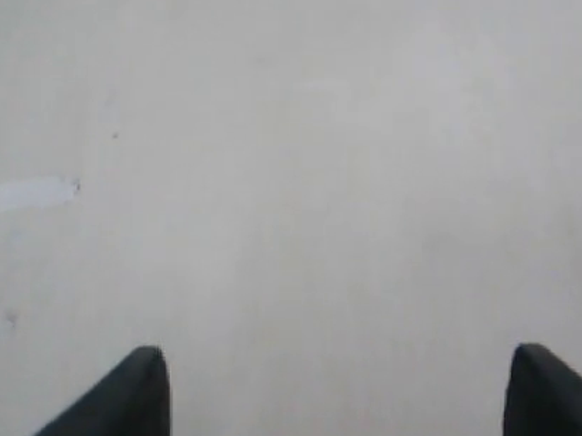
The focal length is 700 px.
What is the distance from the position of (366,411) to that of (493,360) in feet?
0.17

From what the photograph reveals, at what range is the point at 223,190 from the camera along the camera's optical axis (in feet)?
1.13

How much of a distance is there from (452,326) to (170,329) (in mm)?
116

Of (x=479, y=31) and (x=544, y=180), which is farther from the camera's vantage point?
(x=479, y=31)

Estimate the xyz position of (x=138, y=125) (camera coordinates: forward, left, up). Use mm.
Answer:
(385, 82, 50)

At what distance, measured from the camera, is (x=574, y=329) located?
0.27 meters

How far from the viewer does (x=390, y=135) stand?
1.155 ft

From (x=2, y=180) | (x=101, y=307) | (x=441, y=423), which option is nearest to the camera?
(x=441, y=423)

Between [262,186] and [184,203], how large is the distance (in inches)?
1.50

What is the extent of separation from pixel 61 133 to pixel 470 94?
22.0cm

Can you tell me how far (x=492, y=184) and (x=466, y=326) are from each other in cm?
7.8

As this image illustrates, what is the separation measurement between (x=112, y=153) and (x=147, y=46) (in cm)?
9.4

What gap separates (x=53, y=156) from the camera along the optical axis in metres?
0.38

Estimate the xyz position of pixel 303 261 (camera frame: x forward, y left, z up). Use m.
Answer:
(0.308, -0.006, -0.019)

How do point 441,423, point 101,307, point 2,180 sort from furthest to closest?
point 2,180 > point 101,307 > point 441,423

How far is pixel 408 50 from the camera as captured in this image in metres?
0.40

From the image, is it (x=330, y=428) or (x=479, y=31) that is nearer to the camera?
(x=330, y=428)

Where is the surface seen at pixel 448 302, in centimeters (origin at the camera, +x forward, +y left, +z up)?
(28.3, -6.5, -3.5)

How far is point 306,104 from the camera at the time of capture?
37.7cm

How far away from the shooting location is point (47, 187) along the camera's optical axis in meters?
0.36

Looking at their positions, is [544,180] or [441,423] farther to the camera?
[544,180]

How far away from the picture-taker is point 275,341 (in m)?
0.28

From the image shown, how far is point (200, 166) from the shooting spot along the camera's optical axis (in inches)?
14.05
